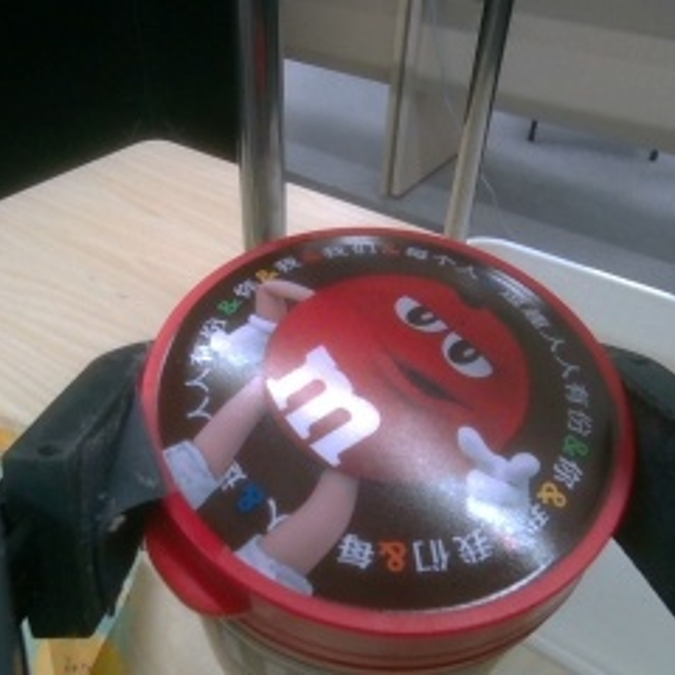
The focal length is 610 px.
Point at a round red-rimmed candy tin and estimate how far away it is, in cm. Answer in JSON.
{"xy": [389, 423], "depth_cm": 7.8}
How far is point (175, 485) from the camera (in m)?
0.073
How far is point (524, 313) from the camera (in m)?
0.092
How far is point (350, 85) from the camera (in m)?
2.597
